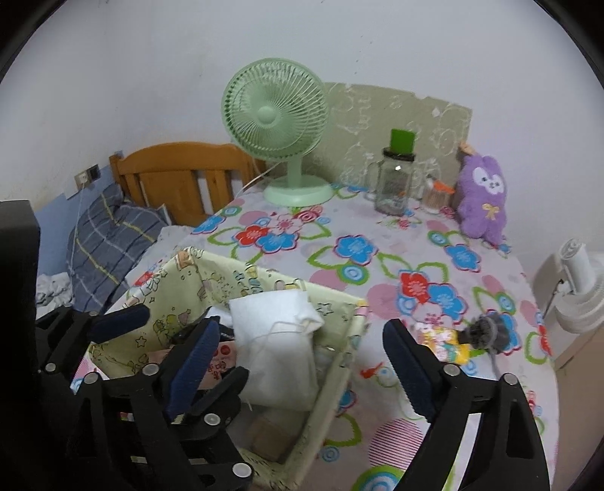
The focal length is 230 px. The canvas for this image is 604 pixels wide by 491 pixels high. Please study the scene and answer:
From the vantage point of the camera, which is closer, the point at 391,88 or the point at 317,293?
the point at 317,293

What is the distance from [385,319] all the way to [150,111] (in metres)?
1.061

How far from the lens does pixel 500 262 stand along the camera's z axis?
0.353 metres

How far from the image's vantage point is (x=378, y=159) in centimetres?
55.0

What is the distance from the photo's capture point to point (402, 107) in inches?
17.34

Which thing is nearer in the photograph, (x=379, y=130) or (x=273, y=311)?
(x=273, y=311)

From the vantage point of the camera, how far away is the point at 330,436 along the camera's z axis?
17.0cm

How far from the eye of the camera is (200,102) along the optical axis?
0.591 m

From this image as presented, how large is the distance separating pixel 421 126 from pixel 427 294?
1.383 ft

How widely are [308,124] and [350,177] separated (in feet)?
0.880

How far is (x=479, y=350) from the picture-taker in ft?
0.719

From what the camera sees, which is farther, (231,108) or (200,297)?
(231,108)

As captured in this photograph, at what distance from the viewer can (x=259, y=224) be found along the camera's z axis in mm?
459

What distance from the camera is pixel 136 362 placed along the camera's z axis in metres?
0.175

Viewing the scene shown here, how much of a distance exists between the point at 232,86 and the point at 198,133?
0.405m

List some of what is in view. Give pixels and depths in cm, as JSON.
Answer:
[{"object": "white soft pouch", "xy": [276, 340], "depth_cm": 15.8}, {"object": "yellow snack packet", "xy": [442, 340], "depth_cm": 21.9}]

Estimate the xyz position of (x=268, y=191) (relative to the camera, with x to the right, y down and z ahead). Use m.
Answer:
(-0.076, -0.165, 0.550)

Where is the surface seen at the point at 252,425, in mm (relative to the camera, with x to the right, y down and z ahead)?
(-40, 140, 156)
